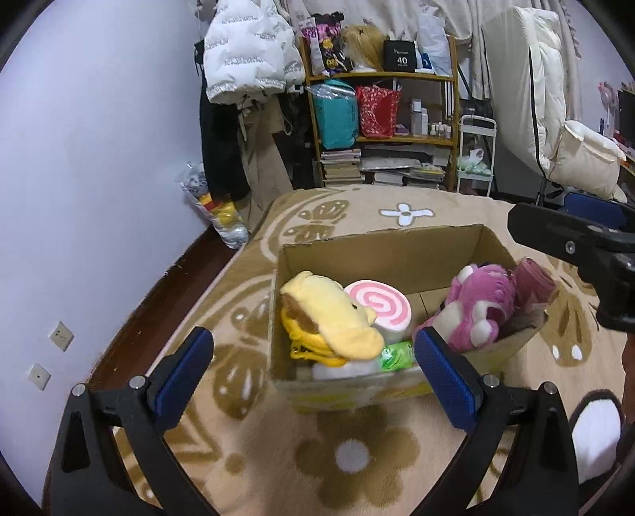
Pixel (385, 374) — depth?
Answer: The range from the camera to pixel (385, 374) is 0.14 metres.
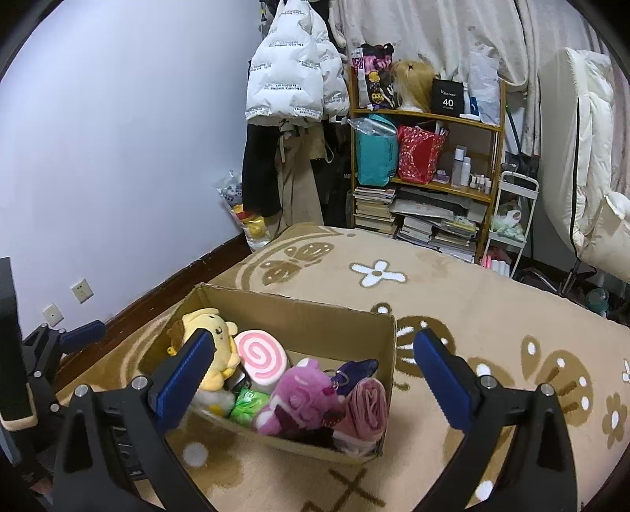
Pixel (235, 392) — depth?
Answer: The range from the camera to pixel (235, 392) is 0.25 metres.
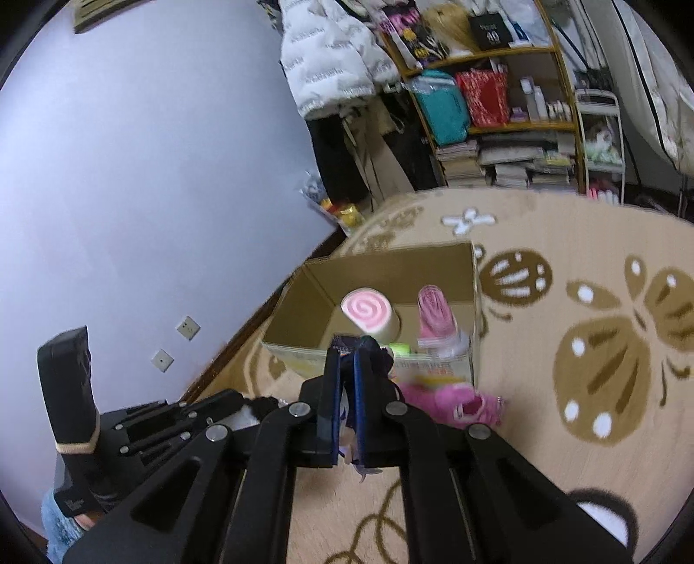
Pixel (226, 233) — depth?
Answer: The range from the camera to pixel (226, 233) is 1.11 metres.
